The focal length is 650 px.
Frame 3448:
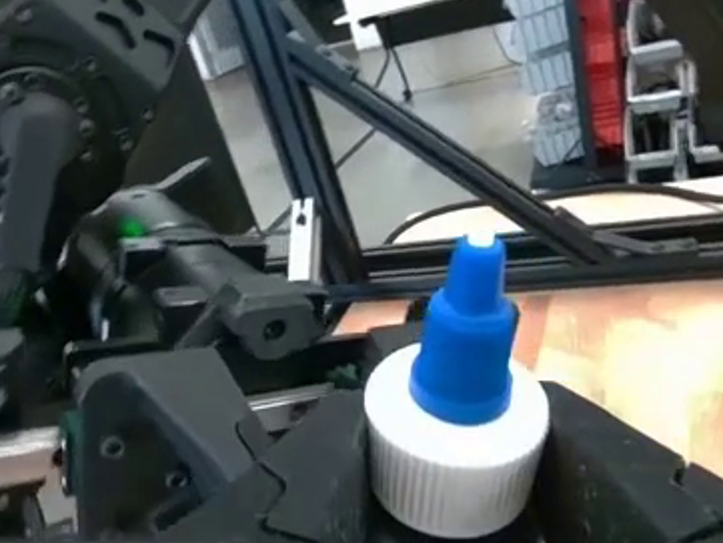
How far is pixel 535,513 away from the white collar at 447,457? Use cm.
2.6

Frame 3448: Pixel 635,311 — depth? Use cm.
46.3

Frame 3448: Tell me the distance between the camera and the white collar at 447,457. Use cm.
8.2

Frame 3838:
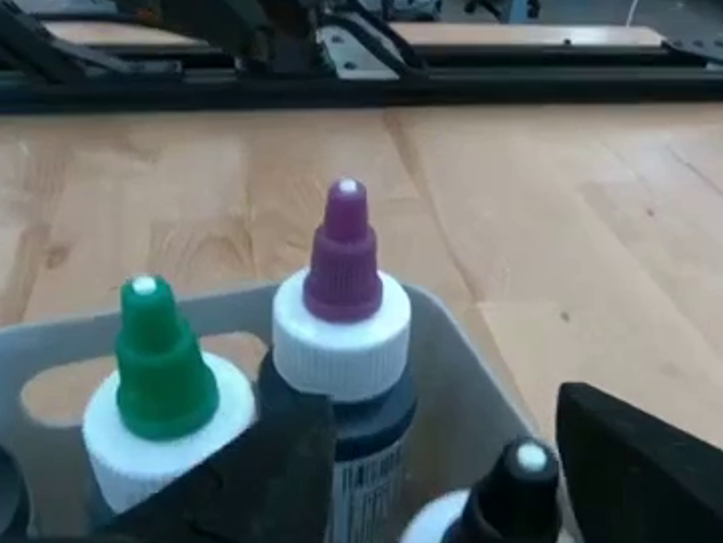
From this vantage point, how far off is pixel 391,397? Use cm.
13.3

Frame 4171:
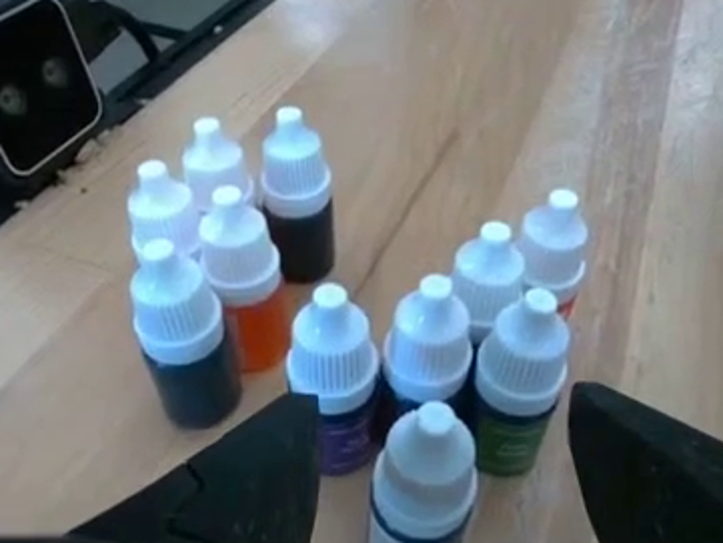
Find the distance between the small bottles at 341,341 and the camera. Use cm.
11.6

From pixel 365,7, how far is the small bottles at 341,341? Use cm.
24.0

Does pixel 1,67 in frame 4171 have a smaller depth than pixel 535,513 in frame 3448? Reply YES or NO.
NO

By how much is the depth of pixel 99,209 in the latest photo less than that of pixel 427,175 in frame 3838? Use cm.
17.0

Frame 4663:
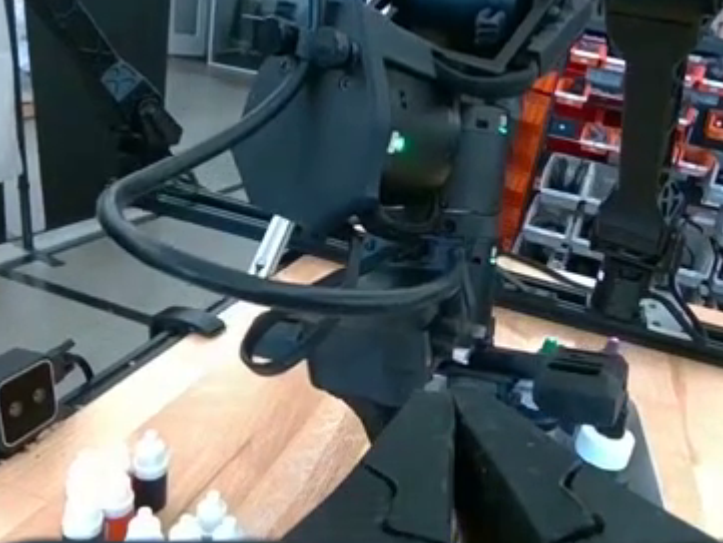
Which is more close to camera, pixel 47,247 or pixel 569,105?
pixel 569,105

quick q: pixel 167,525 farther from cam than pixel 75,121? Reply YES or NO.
NO

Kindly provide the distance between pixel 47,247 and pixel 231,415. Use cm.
256.4

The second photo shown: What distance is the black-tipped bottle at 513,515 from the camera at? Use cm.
7.9

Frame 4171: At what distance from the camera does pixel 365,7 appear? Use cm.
31.2

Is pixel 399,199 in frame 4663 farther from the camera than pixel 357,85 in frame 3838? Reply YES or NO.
NO

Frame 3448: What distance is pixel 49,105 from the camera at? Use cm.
19.3

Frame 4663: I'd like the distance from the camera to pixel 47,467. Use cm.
38.3

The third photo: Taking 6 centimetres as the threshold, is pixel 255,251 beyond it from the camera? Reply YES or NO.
YES

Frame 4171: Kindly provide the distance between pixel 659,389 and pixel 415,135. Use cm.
12.4

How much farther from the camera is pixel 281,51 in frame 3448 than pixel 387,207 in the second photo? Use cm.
15.5

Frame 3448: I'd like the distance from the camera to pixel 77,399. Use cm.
13.7

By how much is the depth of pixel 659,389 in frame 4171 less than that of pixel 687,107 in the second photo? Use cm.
33.1

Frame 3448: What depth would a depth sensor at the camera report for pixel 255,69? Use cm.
51.4

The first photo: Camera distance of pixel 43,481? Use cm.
15.2

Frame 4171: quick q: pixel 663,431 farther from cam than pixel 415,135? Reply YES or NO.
NO

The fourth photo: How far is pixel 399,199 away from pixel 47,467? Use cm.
28.1

